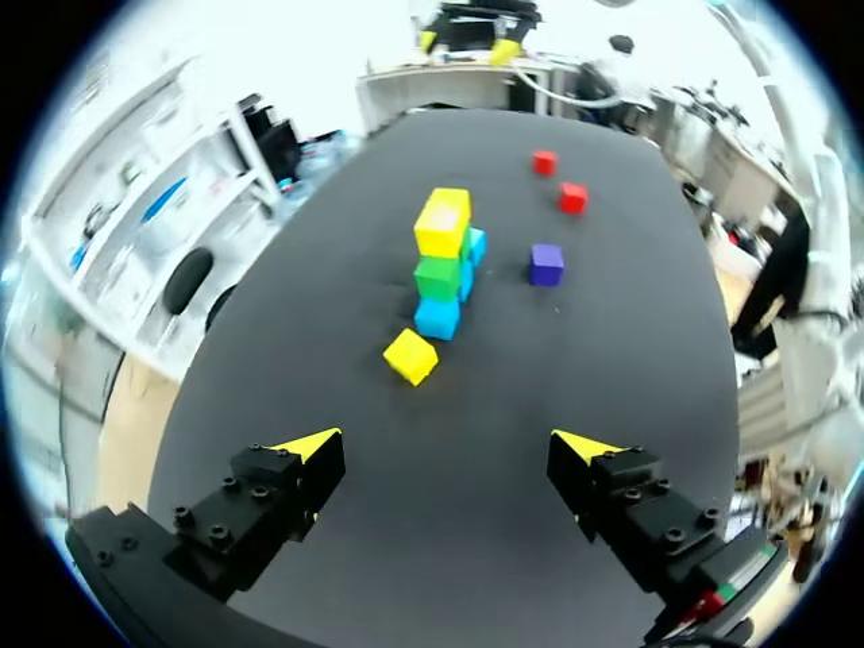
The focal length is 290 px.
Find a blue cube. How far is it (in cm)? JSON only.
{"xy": [436, 317], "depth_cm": 23.9}
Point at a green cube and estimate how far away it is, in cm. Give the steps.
Location: (436, 273)
Opposite edges: (437, 258), (437, 300)
Size in pixels = 300 - 258 = 42 px
Physical size ≈ 3.5 cm
Depth = focal length * physical size / size in pixels = 290 * 3.5 / 42 = 24.2 cm
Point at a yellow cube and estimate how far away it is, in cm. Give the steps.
Location: (412, 357)
Opposite edges: (394, 340), (429, 371)
Size in pixels = sqrt((429 - 394)^2 + (371 - 340)^2) = 47 px
Physical size ≈ 3.9 cm
Depth = focal length * physical size / size in pixels = 290 * 3.9 / 47 = 24.1 cm
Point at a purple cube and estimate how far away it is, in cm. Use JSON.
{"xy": [547, 259], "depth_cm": 25.7}
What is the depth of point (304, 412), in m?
0.239
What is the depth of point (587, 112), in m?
0.809
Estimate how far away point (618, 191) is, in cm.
35.9
